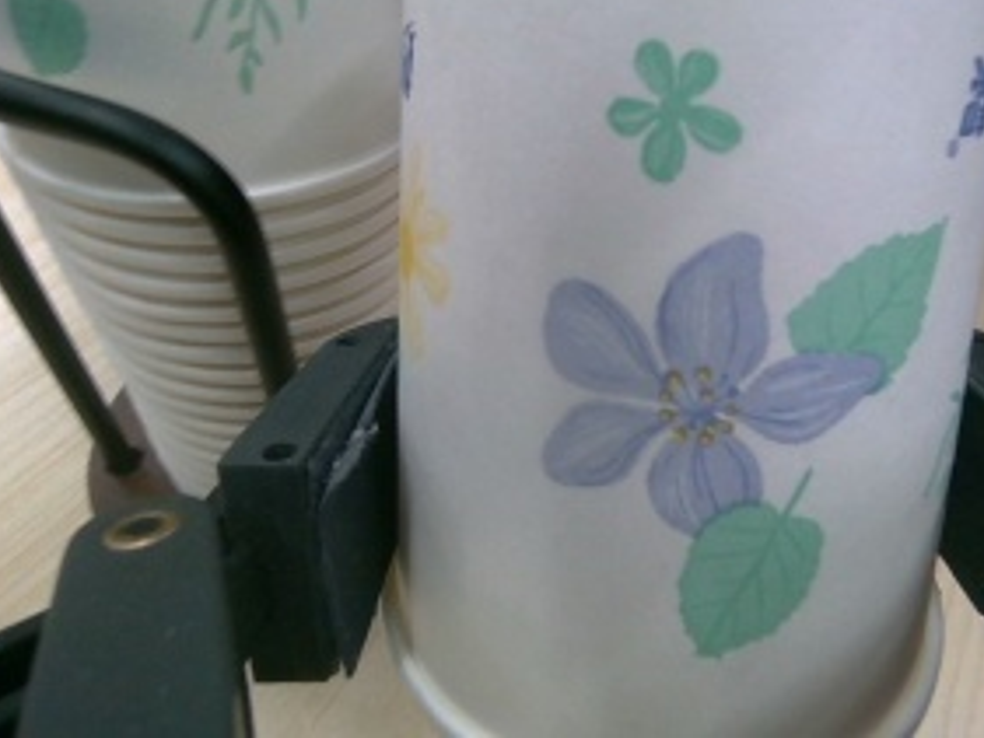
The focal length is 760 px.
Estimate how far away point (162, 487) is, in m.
0.19
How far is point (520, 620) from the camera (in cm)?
6.1
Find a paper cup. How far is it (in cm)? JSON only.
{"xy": [709, 71], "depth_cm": 4.8}
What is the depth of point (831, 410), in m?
0.06
